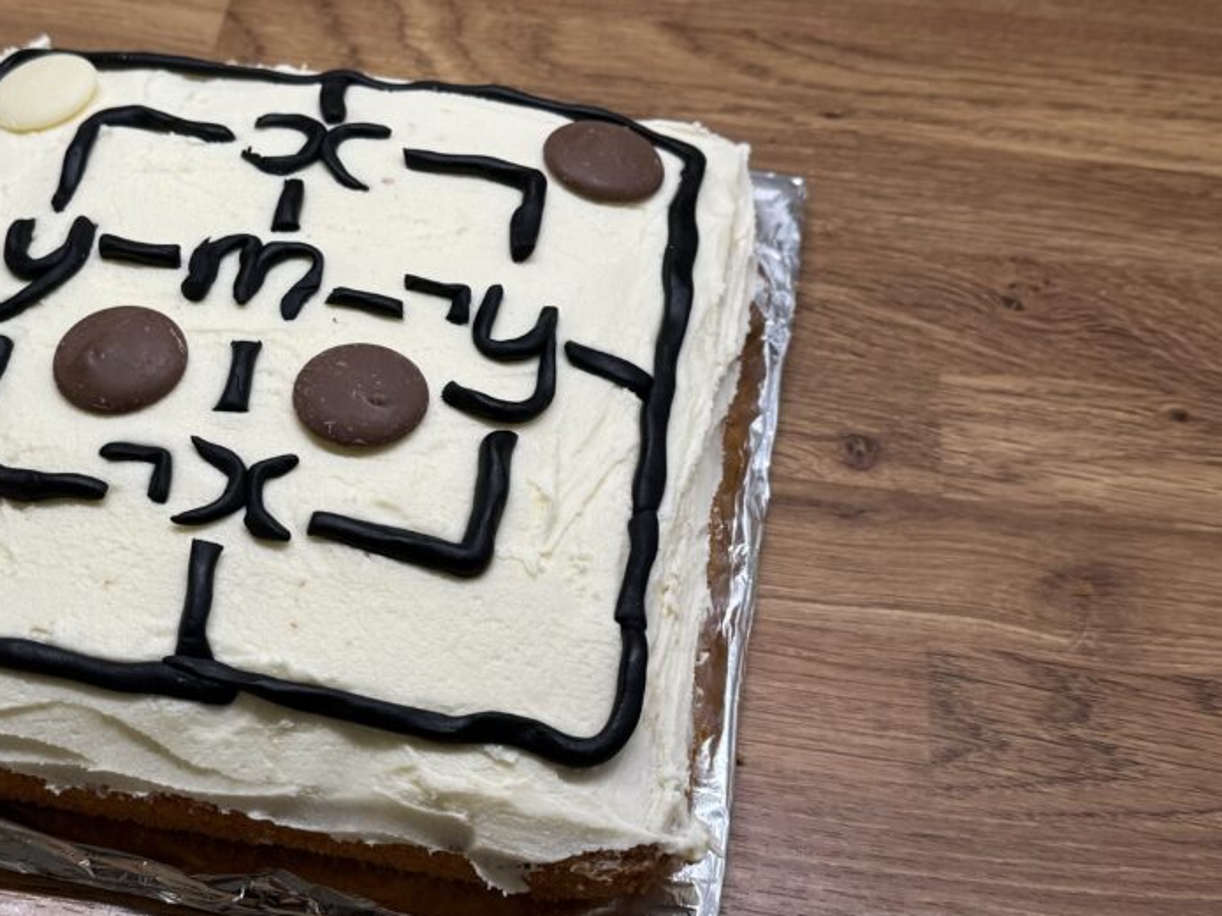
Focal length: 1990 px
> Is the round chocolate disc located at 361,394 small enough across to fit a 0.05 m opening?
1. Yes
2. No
1
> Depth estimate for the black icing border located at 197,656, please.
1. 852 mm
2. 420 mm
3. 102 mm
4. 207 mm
2
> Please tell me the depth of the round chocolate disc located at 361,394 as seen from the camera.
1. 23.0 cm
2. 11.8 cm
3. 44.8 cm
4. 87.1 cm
3
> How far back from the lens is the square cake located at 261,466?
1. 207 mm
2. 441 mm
2
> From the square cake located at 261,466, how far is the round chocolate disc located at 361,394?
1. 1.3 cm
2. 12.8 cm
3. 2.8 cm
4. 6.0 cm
3
